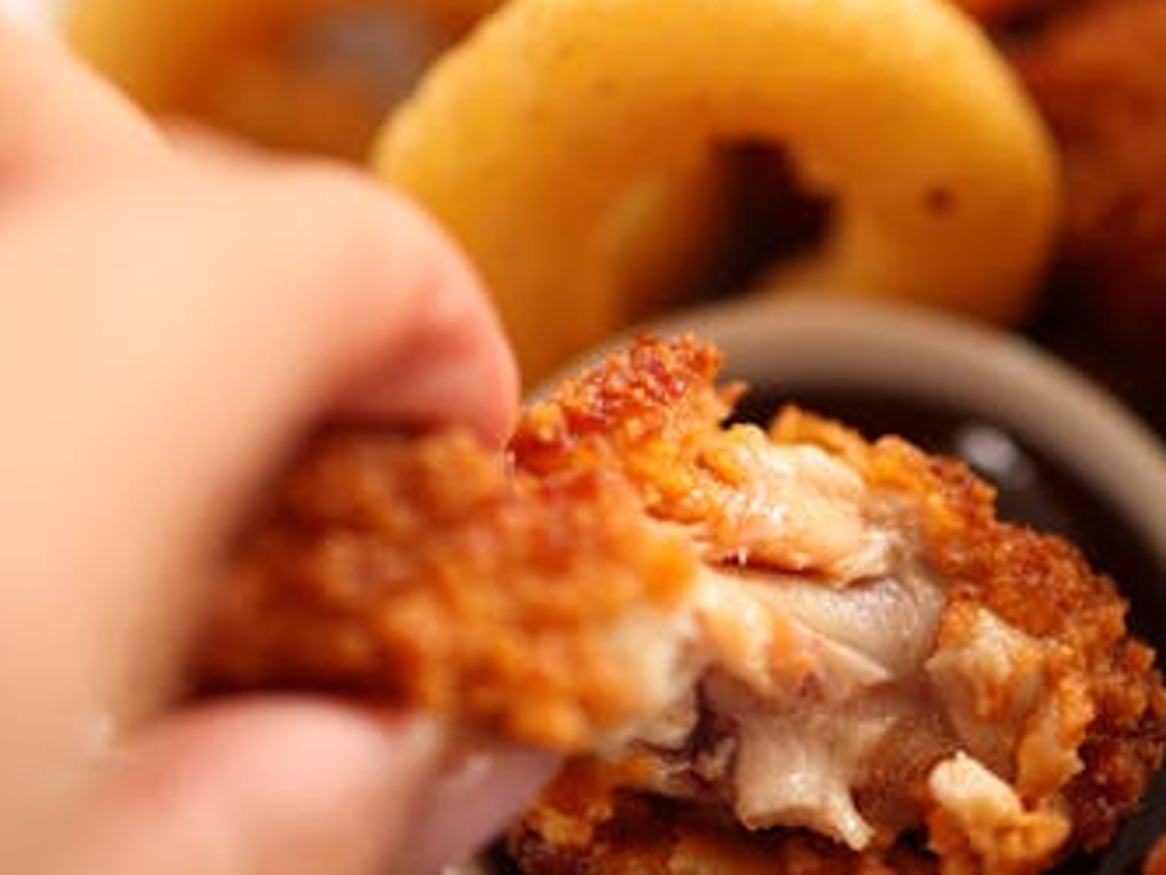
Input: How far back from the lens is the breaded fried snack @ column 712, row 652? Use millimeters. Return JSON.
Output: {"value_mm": 314}
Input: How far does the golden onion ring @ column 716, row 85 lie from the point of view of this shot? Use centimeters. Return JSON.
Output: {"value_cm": 35.7}
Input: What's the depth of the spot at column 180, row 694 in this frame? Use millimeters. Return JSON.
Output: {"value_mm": 295}
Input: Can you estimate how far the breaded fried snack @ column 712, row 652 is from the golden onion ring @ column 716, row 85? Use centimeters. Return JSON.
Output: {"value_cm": 6.2}
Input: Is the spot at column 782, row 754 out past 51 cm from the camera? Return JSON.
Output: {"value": false}
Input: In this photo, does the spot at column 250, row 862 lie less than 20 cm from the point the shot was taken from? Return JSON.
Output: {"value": false}
